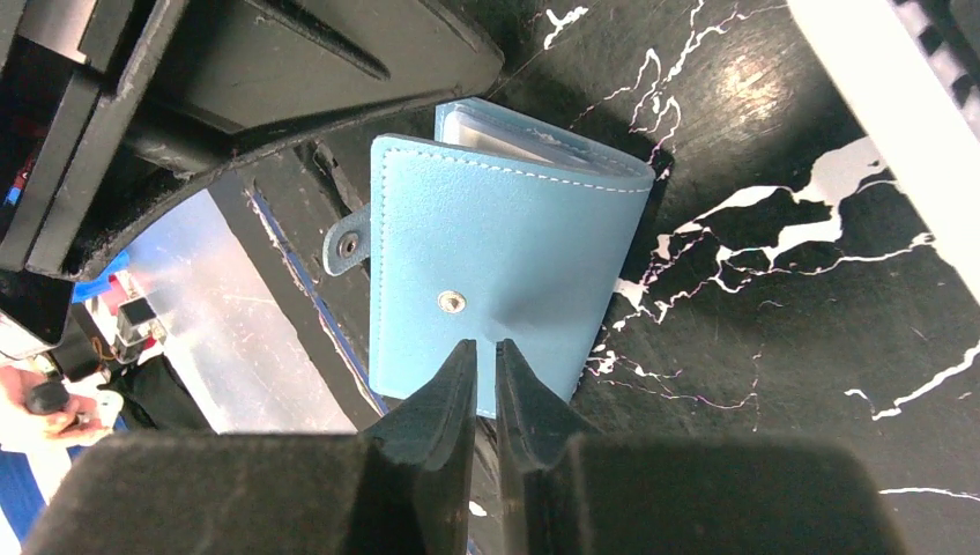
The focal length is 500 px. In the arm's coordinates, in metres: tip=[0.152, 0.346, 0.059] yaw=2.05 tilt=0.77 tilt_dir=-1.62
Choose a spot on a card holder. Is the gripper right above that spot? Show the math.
Card holder: at (509, 201)
Going straight down, the gripper lands at: (514, 324)
Offset right in the picture ≈ 0.001 m
Offset up in the picture ≈ 0.043 m
Picture right, in the arm's axes = (cos(yaw), sin(yaw)) = (cos(2.05), sin(2.05)) = (-0.461, 0.887)
Picture up, in the arm's axes = (-sin(yaw), cos(yaw)) = (-0.887, -0.461)
Move = offset right × picture right + offset up × picture up = 0.001 × (-0.461, 0.887) + 0.043 × (-0.887, -0.461) = (-0.039, -0.019) m
Goal = tip + move = (0.152, 0.346) + (-0.039, -0.019) = (0.113, 0.327) m
Distance to move = √((-0.039)² + (-0.019)²) = 0.043 m
Lined up (within 0.02 m)? 0.043 ≥ 0.02, so no
